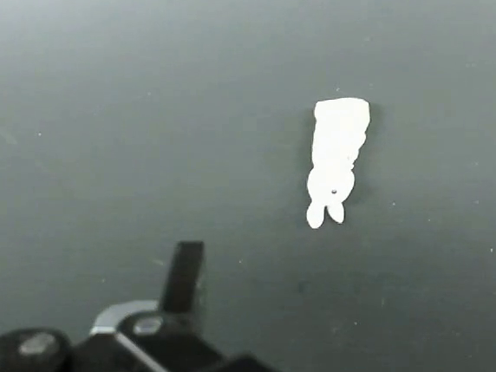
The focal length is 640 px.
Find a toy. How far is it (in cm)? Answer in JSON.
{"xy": [340, 137], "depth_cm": 46.6}
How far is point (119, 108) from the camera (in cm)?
49.6
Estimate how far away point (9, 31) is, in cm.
49.1
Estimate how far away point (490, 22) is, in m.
0.447
